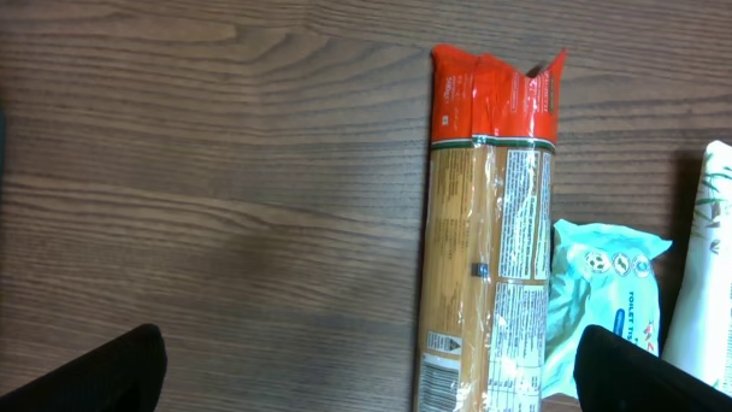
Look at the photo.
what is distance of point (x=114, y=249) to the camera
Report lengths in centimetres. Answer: ~26.9 cm
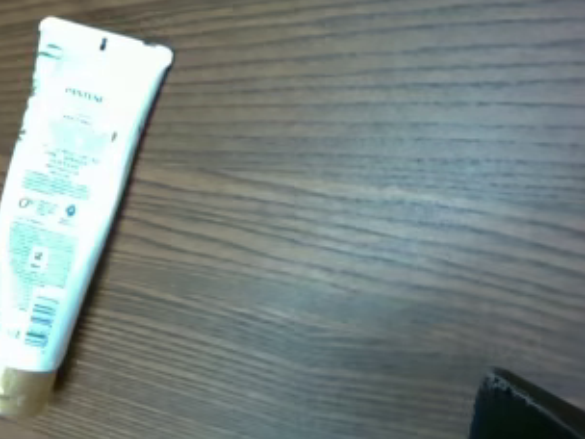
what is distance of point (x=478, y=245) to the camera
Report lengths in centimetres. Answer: ~31.3 cm
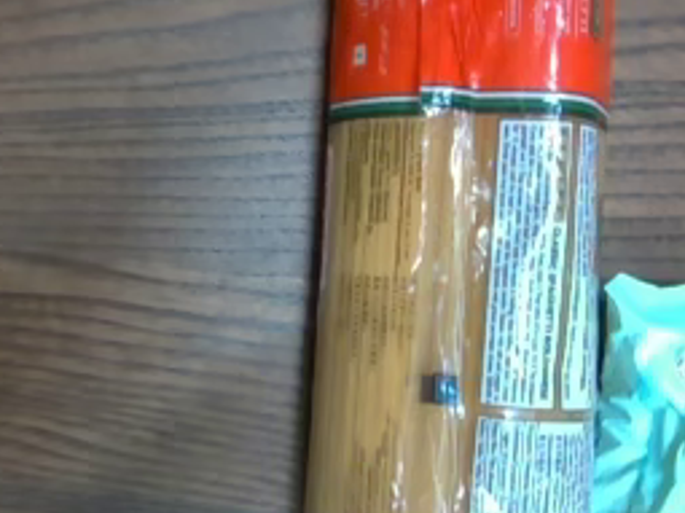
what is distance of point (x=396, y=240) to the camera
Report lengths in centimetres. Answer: ~24.1 cm
